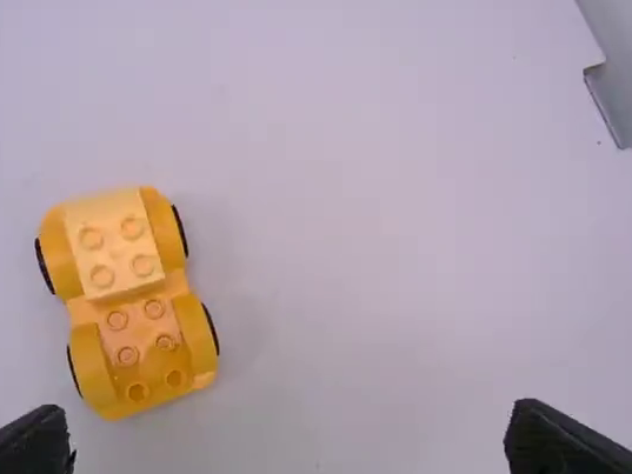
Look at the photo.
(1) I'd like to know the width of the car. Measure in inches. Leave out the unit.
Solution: 2.0
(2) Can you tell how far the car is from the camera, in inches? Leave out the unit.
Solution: 7.2
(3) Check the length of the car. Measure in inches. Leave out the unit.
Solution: 3.6
